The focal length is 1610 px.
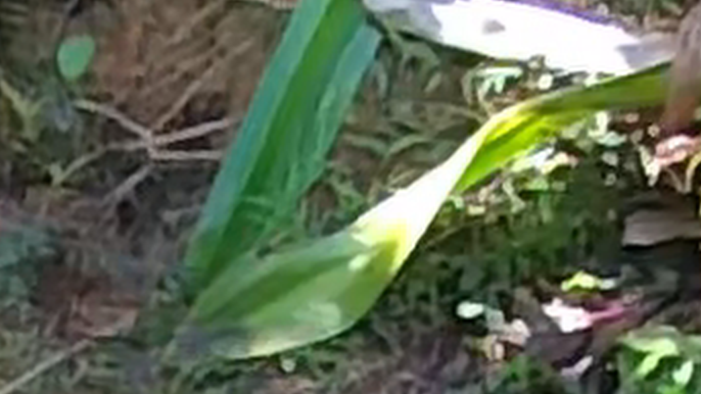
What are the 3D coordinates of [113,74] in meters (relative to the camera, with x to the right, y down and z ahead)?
(-0.329, -0.170, 2.230)

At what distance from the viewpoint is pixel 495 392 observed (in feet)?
4.754

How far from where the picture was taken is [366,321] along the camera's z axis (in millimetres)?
1533

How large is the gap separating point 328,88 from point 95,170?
316 mm

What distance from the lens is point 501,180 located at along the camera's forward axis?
5.239 feet

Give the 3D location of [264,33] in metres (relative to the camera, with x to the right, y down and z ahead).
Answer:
(-0.100, -0.190, 1.885)

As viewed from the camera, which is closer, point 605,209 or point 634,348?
point 634,348

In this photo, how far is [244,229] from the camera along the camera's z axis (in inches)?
67.70

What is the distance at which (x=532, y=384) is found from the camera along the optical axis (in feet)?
4.722

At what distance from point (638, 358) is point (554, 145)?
11.75 inches

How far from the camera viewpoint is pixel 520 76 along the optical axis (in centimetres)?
156.3

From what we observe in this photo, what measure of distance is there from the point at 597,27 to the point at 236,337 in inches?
19.15

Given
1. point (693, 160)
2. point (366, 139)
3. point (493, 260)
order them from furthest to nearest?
1. point (366, 139)
2. point (493, 260)
3. point (693, 160)

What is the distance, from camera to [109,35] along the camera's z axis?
2.246m

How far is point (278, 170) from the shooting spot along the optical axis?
173.2 cm

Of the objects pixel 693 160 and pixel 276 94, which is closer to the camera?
pixel 693 160

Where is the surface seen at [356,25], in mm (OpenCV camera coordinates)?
(6, -183, 1733)

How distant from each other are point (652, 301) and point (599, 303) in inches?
1.87

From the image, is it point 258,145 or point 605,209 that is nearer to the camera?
point 605,209

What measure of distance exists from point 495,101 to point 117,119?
0.513m

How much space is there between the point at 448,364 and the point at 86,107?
61.2 centimetres

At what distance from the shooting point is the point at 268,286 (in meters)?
1.612

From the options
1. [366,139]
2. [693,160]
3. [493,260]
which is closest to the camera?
[693,160]
